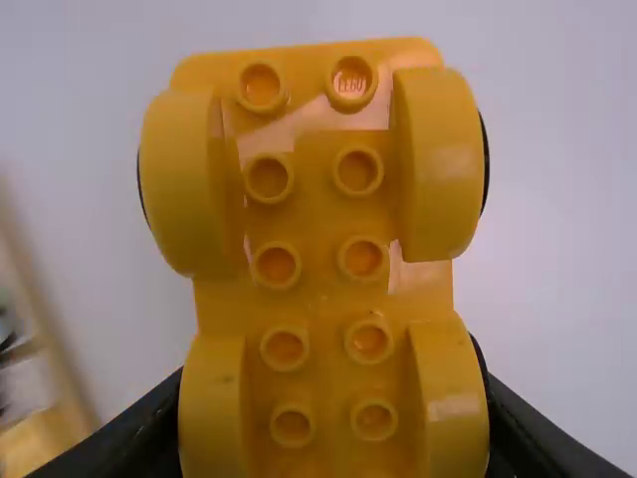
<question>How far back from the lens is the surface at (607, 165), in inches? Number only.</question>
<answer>8.5</answer>
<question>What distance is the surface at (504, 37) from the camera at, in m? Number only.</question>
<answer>0.220</answer>
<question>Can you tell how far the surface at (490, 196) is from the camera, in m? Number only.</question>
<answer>0.221</answer>
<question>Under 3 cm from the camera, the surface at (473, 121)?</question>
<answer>No.</answer>
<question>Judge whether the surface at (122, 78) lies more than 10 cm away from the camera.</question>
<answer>Yes.</answer>
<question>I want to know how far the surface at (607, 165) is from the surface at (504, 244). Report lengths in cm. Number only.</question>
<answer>7.2</answer>
